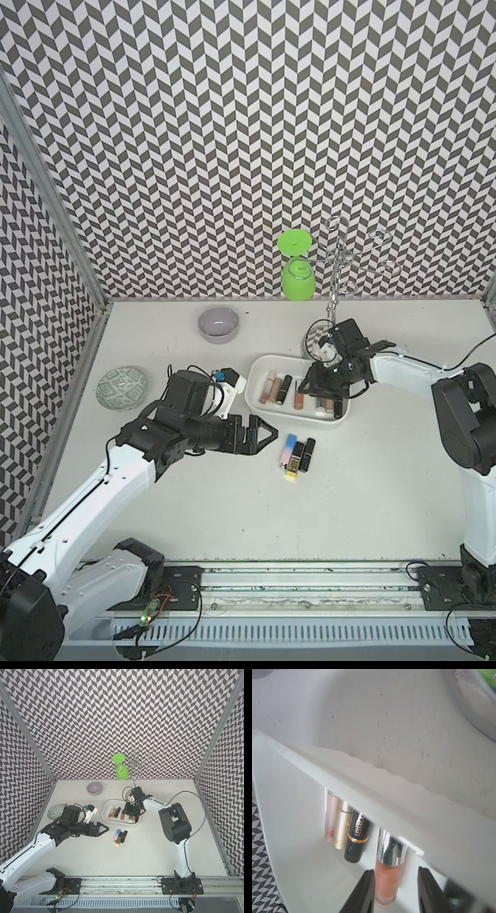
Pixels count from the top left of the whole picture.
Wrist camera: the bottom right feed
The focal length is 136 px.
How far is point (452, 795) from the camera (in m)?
0.085
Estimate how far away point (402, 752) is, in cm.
10.1
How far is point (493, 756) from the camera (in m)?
0.071
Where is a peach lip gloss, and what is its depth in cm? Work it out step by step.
Location: (385, 878)
Edges: (375, 866), (403, 869)
Apparent size = sqrt((403 - 375)^2 + (869 - 866)^2) = 28 px
Physical size ≈ 2.3 cm
Depth = focal length * physical size / apparent size = 136 * 2.3 / 28 = 11.2 cm
